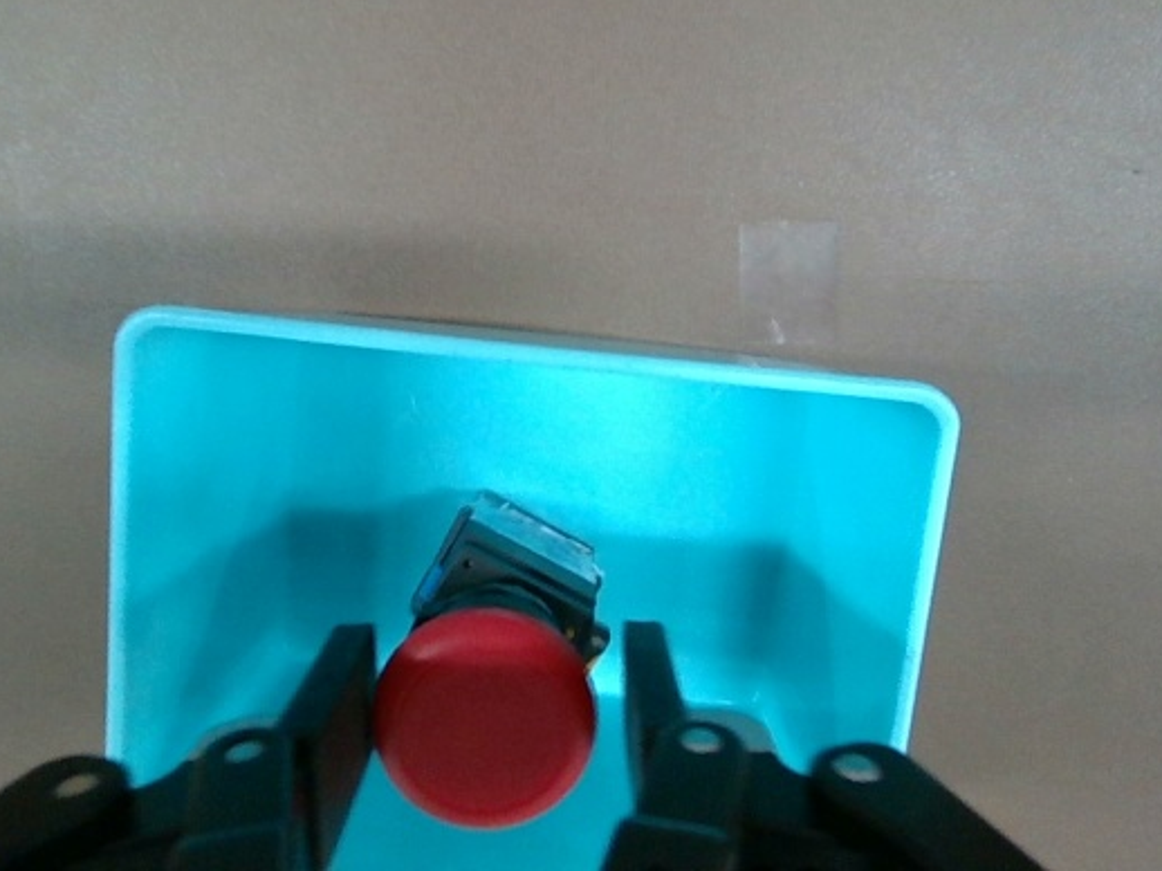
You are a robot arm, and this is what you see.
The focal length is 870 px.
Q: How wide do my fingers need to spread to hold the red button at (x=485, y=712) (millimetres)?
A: 39 millimetres
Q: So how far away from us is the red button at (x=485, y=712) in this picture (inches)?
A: 6.1 inches
